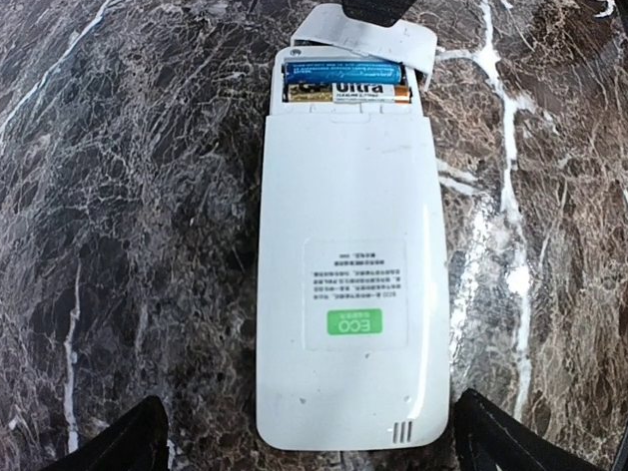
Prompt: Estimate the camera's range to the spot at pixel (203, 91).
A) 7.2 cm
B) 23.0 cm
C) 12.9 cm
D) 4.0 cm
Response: C) 12.9 cm

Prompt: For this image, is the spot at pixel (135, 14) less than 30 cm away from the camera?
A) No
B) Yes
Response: B) Yes

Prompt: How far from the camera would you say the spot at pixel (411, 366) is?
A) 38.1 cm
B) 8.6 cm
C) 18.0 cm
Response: B) 8.6 cm

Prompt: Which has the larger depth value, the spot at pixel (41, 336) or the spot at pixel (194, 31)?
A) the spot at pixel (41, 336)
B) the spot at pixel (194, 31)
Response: B) the spot at pixel (194, 31)

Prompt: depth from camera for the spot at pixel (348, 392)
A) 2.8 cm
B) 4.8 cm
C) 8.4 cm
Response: C) 8.4 cm

